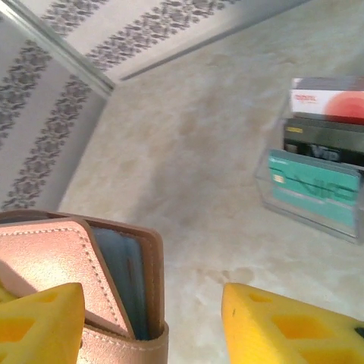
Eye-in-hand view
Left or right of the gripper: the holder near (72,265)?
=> Left.
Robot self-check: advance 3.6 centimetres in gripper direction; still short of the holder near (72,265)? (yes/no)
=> No.
